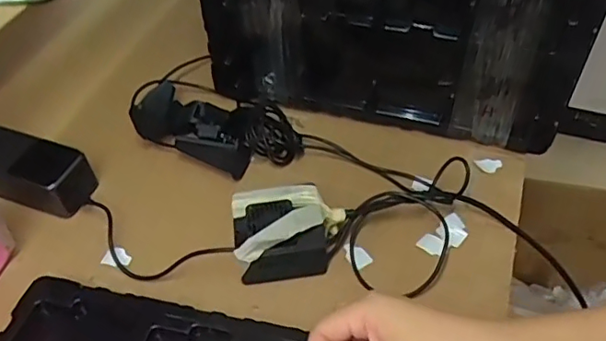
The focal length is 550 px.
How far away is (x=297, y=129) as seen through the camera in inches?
24.49

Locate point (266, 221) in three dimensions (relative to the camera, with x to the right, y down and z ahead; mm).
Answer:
(-30, 43, 460)

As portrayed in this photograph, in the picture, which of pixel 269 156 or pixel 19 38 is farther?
pixel 19 38

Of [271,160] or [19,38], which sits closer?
[271,160]

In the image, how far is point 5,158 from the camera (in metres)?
0.53

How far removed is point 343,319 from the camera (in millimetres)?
360

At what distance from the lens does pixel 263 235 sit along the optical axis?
1.474 ft

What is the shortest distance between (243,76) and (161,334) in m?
0.30

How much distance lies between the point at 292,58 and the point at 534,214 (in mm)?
564

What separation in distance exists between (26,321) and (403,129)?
1.326 feet

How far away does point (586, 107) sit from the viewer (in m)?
1.48

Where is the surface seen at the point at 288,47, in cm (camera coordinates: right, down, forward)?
(-1.5, -12.9, 57.8)

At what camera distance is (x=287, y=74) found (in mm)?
600

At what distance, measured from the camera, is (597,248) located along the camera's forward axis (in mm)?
954

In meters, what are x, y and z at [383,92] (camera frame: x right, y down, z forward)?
(0.087, -0.084, 0.595)

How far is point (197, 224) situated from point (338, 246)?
0.13 m

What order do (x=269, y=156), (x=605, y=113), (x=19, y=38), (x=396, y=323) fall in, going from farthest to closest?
1. (x=605, y=113)
2. (x=19, y=38)
3. (x=269, y=156)
4. (x=396, y=323)

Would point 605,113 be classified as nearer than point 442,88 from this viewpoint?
No

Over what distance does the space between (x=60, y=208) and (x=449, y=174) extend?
0.37m

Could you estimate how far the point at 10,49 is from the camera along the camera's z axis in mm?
735

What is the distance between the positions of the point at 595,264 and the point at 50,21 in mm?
980

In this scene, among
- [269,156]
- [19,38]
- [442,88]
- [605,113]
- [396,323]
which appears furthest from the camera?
[605,113]

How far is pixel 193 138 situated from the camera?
56.3 centimetres
